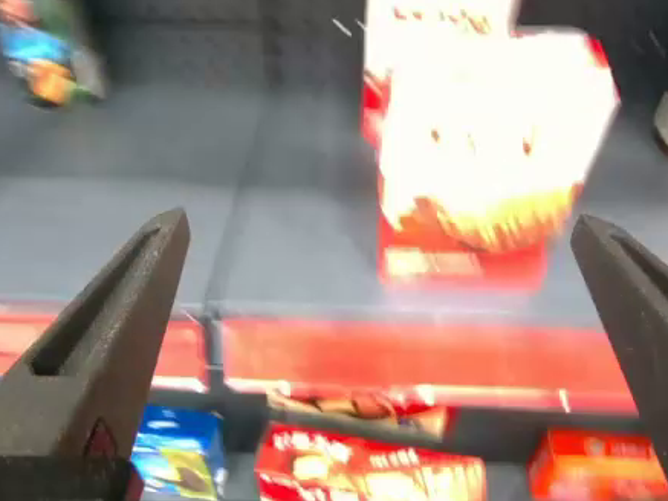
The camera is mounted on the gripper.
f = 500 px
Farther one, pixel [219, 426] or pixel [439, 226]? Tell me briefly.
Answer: Pixel [219, 426] is further away.
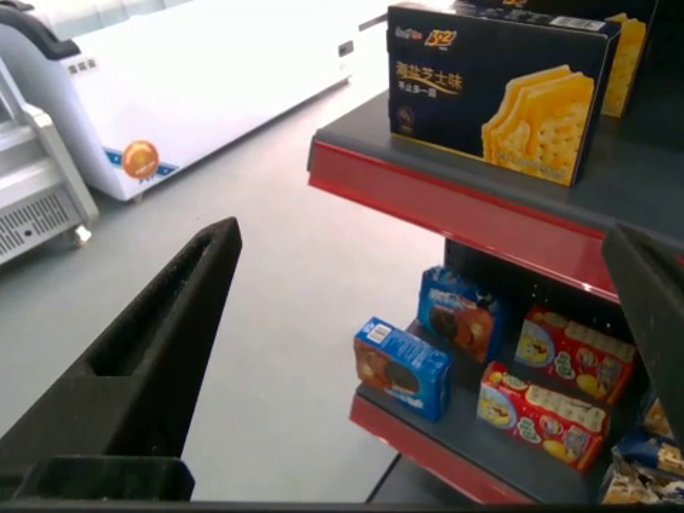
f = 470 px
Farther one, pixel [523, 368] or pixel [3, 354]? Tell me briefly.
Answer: Pixel [3, 354] is further away.
